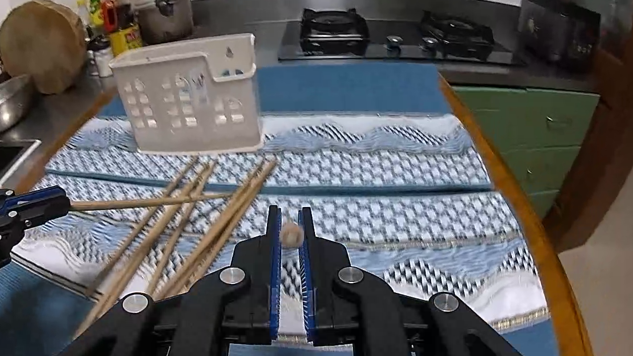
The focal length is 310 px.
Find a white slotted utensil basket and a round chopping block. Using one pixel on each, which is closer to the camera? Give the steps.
White slotted utensil basket: at (190, 97), depth: about 37.3 cm
Round chopping block: at (41, 44), depth: about 67.4 cm
Comparison: 37.3 < 67.4
Answer: white slotted utensil basket
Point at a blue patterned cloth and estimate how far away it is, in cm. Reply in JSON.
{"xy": [387, 218], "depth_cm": 30.5}
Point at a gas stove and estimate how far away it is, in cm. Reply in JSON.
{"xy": [392, 37], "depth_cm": 79.7}
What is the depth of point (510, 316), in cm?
18.7
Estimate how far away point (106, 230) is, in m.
0.314
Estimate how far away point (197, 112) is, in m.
0.388
